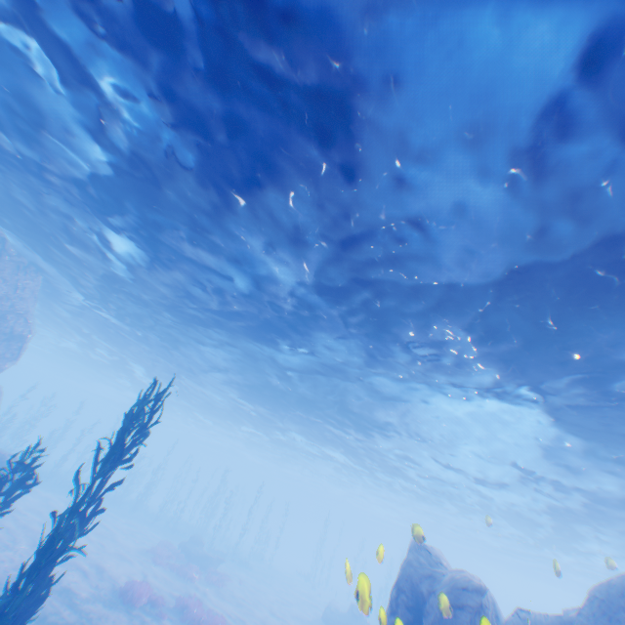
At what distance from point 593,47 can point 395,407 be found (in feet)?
52.1

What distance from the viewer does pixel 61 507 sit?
2562 centimetres

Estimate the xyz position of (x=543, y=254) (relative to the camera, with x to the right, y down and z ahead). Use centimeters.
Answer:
(537, -135, 727)

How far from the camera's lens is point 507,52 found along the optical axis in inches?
192

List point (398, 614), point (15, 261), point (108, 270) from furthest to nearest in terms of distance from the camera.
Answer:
point (15, 261) → point (108, 270) → point (398, 614)

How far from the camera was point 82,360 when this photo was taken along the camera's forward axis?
144 feet

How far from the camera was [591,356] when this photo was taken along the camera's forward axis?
9.25 m

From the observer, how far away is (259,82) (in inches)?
256

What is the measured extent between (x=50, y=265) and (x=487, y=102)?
23450 mm

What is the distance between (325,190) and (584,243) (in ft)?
19.4

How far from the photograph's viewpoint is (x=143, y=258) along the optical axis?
46.7 ft

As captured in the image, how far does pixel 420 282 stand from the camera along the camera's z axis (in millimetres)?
9344

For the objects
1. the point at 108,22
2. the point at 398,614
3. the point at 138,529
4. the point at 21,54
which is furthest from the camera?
the point at 138,529

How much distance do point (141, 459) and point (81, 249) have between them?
3394cm

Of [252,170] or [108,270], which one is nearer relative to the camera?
[252,170]

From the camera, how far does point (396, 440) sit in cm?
2202

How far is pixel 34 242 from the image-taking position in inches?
679

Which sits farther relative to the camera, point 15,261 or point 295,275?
point 15,261

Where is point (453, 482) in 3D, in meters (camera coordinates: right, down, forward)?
(11.46, 13.84, 25.38)

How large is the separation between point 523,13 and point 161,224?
1130 cm

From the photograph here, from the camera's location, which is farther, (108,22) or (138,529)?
(138,529)

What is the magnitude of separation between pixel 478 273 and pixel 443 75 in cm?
478

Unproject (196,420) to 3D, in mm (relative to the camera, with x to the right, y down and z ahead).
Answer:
(-18620, 17363, 50281)
